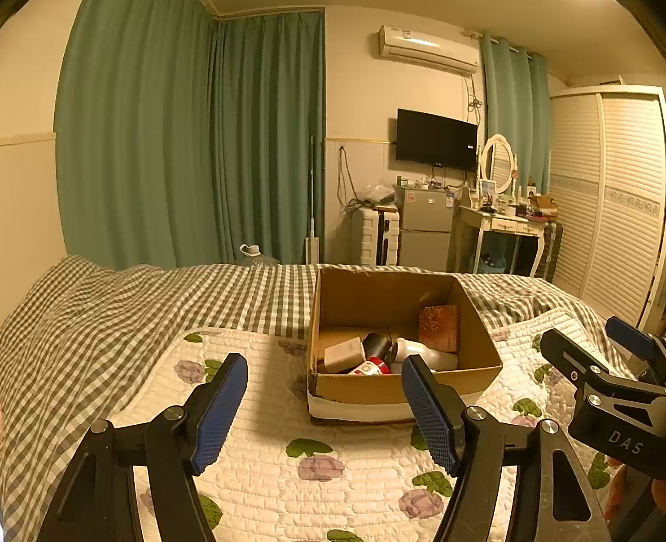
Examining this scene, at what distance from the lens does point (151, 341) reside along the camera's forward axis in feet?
1.08

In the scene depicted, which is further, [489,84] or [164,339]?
[489,84]

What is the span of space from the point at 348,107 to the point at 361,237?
1103 millimetres

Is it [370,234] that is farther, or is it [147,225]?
[370,234]

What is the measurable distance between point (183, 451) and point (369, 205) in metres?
1.98

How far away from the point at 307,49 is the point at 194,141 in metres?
1.24

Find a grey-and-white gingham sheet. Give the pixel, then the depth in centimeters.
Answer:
(109, 303), 41.7 centimeters

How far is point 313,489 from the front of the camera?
21.4cm

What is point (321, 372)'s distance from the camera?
0.37 metres

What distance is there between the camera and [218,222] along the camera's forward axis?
7.164ft

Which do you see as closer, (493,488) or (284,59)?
(493,488)

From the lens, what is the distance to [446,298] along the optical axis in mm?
427

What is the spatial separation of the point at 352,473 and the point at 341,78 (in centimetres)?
244.8

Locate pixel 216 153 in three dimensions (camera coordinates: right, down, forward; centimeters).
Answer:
(-94.1, -97.6, 198.9)

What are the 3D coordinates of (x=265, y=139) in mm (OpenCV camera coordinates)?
(-543, -1089, 2043)

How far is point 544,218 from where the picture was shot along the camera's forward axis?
70.94 inches

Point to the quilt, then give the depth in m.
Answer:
(316,429), 0.288 m

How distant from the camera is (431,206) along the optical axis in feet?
6.15

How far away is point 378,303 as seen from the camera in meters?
0.43
